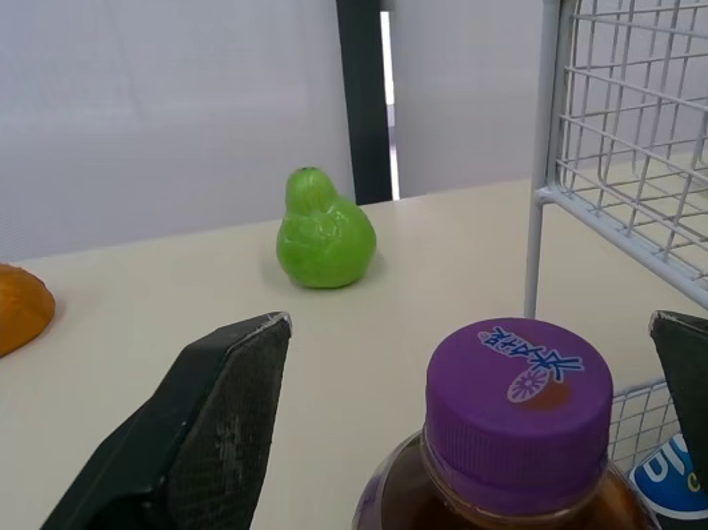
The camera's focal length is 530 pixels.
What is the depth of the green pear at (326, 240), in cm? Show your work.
True span ≈ 7.1 cm
Edge pixels: (318, 287), (335, 191)
Span in pixels = √((335 - 318)² + (287 - 191)²) = 97 px
Distance from the camera = focal length · true span / span in pixels = 530 · 7.1 / 97 = 38.8 cm
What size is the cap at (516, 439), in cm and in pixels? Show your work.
True span ≈ 2.9 cm
Edge pixels: (513, 515), (523, 318)
Span in pixels = √((523 - 513)² + (515 - 318)²) = 197 px
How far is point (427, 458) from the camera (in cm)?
8.2
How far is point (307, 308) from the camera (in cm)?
37.7
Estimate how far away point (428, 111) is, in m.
0.661
